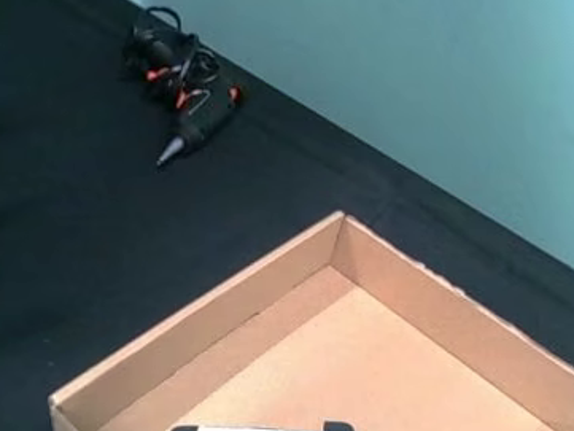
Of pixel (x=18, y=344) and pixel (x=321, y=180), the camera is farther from pixel (x=321, y=180).
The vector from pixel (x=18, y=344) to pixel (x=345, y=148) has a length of 0.292 m.
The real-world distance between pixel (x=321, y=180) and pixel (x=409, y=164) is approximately 0.398 m.
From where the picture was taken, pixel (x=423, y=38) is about 0.755 m away.
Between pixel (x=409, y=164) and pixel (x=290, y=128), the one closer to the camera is pixel (x=290, y=128).
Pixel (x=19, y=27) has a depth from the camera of 0.558 m.
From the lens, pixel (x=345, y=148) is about 0.502 m away.
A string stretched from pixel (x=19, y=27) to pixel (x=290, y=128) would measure 0.273 m.
